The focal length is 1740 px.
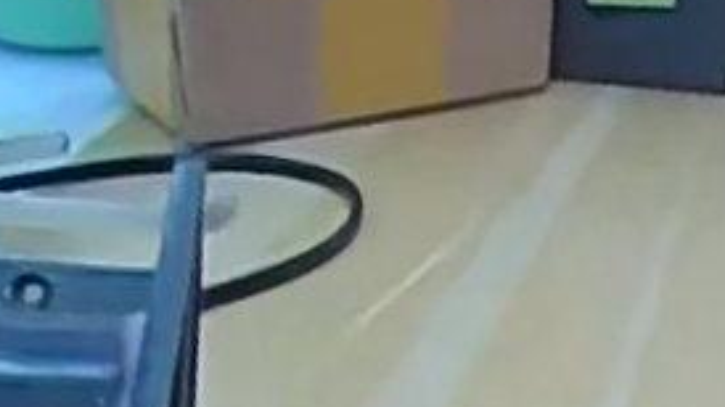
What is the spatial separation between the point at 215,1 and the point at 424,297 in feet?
0.408

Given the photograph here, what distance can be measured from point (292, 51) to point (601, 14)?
0.107 m

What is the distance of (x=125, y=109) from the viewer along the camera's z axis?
0.551 metres

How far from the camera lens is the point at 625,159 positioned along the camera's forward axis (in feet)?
1.725

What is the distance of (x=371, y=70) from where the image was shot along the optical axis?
53.7cm

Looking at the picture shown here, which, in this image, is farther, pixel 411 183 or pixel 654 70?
pixel 654 70

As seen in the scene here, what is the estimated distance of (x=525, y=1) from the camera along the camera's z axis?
54.8cm

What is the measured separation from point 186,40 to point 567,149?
11.8cm

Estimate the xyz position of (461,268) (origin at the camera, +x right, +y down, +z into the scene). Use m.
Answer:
(0.025, 0.016, 0.445)

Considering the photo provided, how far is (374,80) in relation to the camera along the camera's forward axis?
21.21 inches

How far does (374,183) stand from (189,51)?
2.67 inches

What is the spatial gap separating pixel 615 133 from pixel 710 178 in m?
0.041

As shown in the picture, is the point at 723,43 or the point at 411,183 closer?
the point at 411,183

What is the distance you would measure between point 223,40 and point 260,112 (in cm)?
2.6

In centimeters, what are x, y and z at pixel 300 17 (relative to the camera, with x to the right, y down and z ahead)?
(-1.9, -5.6, 52.0)

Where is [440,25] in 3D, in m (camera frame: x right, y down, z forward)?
(0.024, -0.056, 0.540)

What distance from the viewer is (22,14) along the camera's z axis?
0.599 metres

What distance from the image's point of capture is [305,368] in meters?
0.401

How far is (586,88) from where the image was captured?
567 millimetres

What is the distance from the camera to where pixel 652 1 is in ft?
1.835
